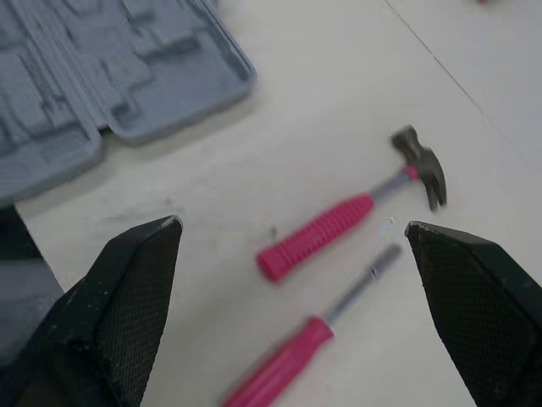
Please determine how far apart the spot at column 472, row 246 and the spot at column 71, row 242 are. (in millimeters)
Approximately 230 millimetres.
Roughly how much farther back than the spot at column 472, row 246 is the spot at column 71, row 242? (in millimeters)
Approximately 147 millimetres.
Less than 360 millimetres between the lens and the spot at column 87, row 113?
Yep.
Compute the depth of the spot at column 99, row 53 in camera coordinates. (in millimeters)
Approximately 251 millimetres.
What's the distance from my viewpoint to the spot at column 166, row 113? (in millimeters)
Approximately 251 millimetres.
Depth of the spot at column 152, row 209 from the viewer? (in millimeters)
Approximately 238 millimetres.
